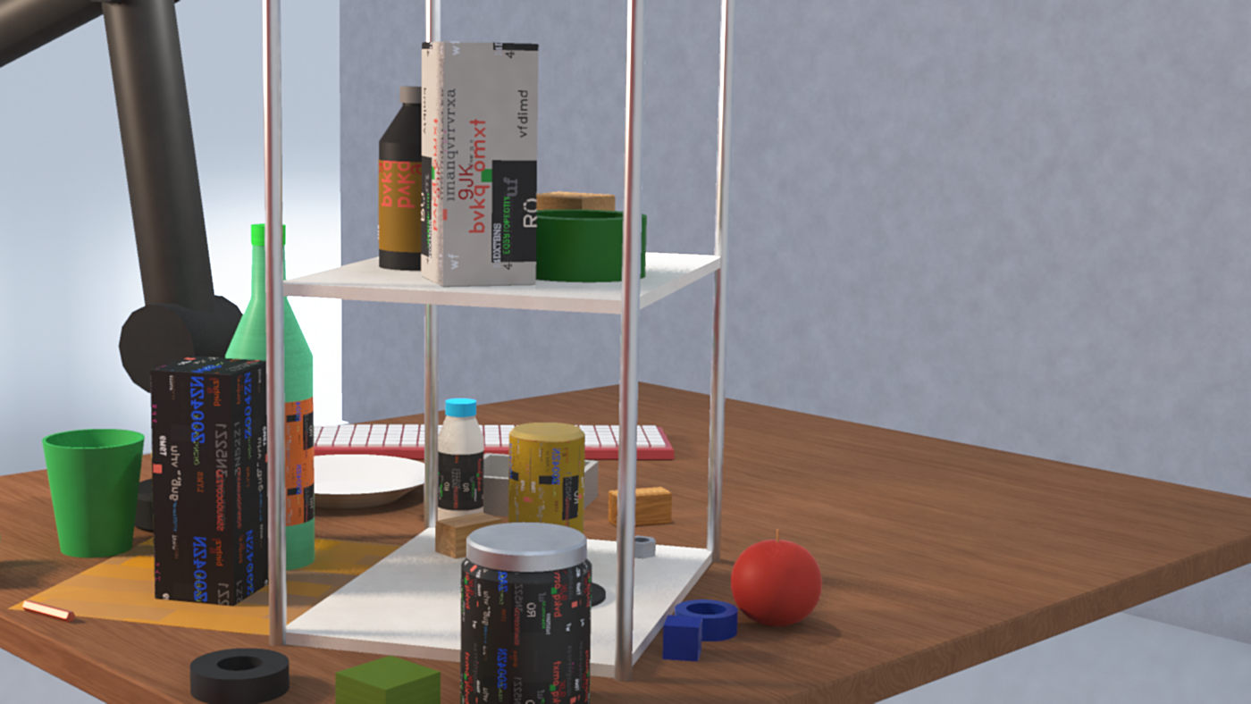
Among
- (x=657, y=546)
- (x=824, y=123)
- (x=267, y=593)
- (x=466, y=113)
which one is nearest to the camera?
(x=466, y=113)

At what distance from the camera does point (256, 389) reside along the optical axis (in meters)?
1.487

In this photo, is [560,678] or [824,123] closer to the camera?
[560,678]

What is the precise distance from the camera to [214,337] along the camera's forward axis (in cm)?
168.6

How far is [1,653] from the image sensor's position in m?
4.219

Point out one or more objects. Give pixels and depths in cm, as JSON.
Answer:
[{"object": "nut", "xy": [644, 547], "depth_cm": 160.3}, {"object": "block", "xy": [647, 507], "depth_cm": 175.6}]

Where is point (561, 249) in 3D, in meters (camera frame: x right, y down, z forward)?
(-0.049, -0.078, 1.374)

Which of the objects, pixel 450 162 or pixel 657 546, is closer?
pixel 450 162

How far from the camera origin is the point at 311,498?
159.3cm

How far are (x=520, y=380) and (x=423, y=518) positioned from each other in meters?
4.541

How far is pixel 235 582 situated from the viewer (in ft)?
4.820

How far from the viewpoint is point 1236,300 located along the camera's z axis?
441.8 cm

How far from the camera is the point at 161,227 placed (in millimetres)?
1671

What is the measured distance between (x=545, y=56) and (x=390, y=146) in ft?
15.466

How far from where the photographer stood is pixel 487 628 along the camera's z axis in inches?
47.13

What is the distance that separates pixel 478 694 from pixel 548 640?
0.063 meters

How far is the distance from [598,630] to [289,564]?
0.331 metres

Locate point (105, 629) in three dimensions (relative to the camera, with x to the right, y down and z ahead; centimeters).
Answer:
(-40.6, 21.7, 140.5)
